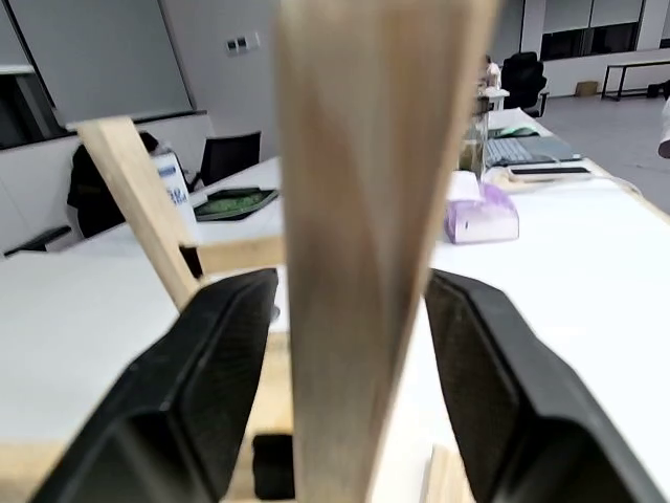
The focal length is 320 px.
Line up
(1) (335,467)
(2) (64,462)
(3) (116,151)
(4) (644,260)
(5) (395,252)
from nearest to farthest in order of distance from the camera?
(2) (64,462) < (5) (395,252) < (1) (335,467) < (3) (116,151) < (4) (644,260)

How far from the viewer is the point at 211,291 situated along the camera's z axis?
0.08 meters

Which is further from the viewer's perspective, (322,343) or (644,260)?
(644,260)

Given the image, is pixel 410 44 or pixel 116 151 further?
pixel 116 151

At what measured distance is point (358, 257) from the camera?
0.07 metres

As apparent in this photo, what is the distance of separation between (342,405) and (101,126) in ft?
0.77

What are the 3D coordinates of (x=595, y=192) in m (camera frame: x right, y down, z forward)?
(0.477, -0.138, 0.599)

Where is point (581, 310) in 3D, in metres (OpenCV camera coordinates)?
(0.243, 0.046, 0.323)

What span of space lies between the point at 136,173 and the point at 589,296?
438 millimetres

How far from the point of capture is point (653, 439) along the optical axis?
20.5cm

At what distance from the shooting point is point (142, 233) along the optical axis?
0.23 meters

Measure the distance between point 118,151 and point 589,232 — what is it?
577 mm

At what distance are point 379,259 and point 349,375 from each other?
0.111ft

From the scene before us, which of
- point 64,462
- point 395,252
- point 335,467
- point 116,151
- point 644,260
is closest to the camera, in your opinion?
point 64,462

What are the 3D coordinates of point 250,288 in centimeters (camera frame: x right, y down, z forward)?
(-2.3, 0.6, 8.0)

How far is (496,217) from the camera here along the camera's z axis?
1.551ft

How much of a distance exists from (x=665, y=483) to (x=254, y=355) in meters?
0.26

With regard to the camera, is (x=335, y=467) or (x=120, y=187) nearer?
(x=335, y=467)

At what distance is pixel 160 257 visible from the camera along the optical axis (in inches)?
9.14

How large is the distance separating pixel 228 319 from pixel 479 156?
75.8 cm

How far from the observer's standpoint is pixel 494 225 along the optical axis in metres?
0.48

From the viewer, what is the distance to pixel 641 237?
43.8 centimetres

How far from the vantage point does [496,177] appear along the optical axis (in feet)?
2.42
